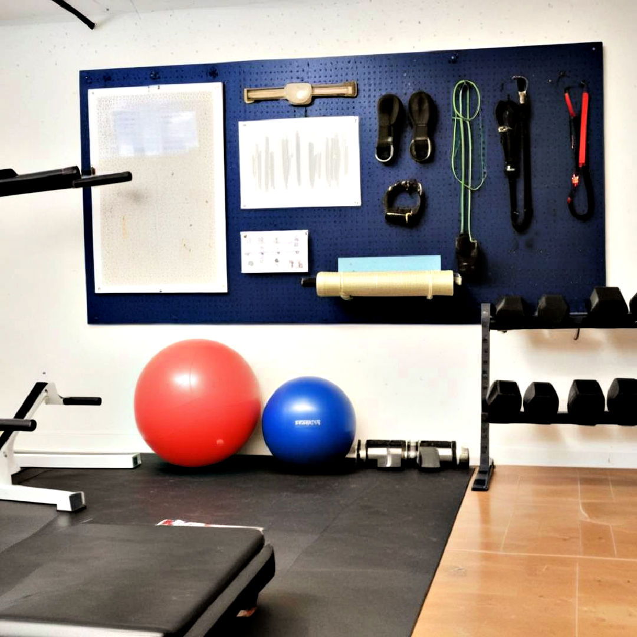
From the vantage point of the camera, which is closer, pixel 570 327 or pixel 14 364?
pixel 570 327

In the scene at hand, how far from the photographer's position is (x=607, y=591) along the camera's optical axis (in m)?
2.54

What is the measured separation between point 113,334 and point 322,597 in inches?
102

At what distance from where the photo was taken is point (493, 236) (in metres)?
4.29

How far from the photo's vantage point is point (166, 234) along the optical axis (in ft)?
15.1

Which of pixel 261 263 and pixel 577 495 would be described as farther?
pixel 261 263

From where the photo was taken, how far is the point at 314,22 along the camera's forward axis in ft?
14.5

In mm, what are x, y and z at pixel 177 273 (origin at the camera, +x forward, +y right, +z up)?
(4605, -762, 241)

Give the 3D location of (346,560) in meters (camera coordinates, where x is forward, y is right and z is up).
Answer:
(2.90, 0.10, -0.83)

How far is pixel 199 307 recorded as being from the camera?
15.1 ft

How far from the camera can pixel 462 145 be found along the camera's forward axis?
4.30 meters

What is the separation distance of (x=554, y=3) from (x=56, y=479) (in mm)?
3410

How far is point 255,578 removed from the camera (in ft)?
7.37

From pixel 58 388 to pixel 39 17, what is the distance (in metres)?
2.06

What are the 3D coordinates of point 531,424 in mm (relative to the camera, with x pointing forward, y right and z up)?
(4277, 1073, -533)

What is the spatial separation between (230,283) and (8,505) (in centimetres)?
159

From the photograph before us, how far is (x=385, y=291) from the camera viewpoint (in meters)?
4.15

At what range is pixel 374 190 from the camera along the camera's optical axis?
4.39 meters

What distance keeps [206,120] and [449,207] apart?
4.52ft

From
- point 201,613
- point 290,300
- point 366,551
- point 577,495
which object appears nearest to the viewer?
point 201,613

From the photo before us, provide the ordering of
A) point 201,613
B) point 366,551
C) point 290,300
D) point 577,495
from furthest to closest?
1. point 290,300
2. point 577,495
3. point 366,551
4. point 201,613

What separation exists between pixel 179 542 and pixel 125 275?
258 cm

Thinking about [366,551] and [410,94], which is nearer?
[366,551]
